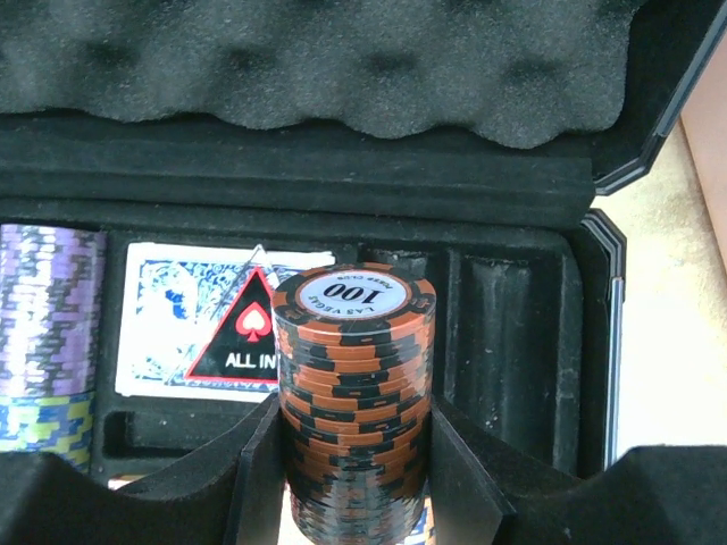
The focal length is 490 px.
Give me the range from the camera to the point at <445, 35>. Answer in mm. The depth is 168mm.
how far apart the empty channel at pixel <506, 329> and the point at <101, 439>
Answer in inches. About 7.3in, straight-line.
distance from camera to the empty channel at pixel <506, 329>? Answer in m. Approximately 0.231m.
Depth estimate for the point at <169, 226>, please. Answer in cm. I'd say 20.2cm.
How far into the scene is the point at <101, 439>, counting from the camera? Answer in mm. Around 209mm.
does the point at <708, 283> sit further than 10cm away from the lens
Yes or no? yes
